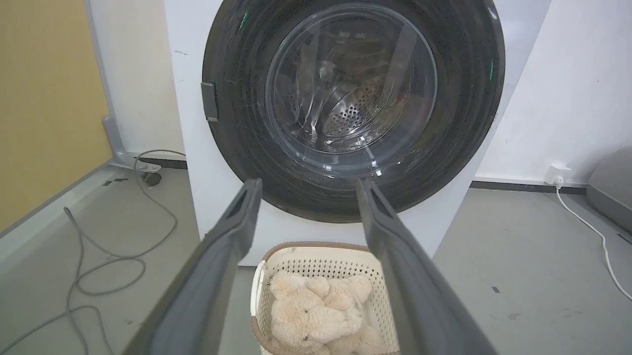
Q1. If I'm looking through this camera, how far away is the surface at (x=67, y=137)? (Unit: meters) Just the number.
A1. 0.760

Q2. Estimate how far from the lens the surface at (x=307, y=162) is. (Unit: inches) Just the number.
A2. 20.4

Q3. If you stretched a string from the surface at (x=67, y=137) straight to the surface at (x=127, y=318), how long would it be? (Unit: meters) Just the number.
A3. 0.639

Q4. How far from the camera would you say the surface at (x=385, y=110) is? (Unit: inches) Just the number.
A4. 19.6

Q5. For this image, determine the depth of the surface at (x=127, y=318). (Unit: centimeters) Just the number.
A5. 52.8

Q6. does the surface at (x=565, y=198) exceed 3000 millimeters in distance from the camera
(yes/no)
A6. No

